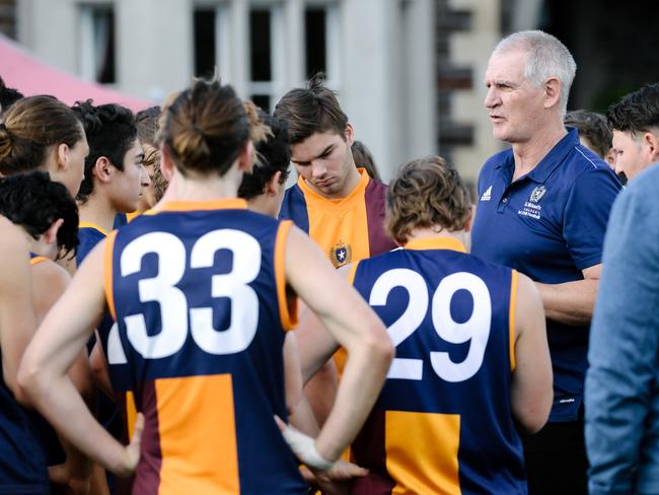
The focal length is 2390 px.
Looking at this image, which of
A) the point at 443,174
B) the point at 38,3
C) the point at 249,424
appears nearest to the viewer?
the point at 249,424

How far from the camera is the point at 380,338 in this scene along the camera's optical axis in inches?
226

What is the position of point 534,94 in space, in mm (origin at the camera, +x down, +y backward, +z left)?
(-557, -8711, -749)

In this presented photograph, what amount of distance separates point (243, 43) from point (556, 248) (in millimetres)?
13641

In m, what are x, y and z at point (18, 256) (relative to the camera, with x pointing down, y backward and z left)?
(0.02, -6.31, 0.82)

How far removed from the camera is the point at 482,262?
668 centimetres

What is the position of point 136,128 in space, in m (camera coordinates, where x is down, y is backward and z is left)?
(-0.46, -9.16, 0.74)

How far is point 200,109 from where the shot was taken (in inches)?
232

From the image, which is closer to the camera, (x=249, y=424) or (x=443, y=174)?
(x=249, y=424)

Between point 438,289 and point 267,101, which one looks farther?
point 267,101

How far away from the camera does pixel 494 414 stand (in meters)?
6.66

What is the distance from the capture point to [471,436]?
21.8 feet

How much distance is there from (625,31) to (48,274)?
26.6m

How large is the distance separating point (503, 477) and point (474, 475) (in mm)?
154

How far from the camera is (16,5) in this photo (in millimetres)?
21516

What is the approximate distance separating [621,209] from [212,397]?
1.09 metres

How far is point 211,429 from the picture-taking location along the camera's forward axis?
575cm

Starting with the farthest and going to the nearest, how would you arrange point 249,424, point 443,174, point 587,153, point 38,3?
point 38,3
point 587,153
point 443,174
point 249,424

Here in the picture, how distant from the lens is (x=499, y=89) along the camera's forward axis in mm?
8781

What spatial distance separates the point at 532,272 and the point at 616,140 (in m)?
0.57

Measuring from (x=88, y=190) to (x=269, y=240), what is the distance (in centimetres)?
291

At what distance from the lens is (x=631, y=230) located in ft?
17.5

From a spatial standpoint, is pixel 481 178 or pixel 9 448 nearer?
pixel 9 448
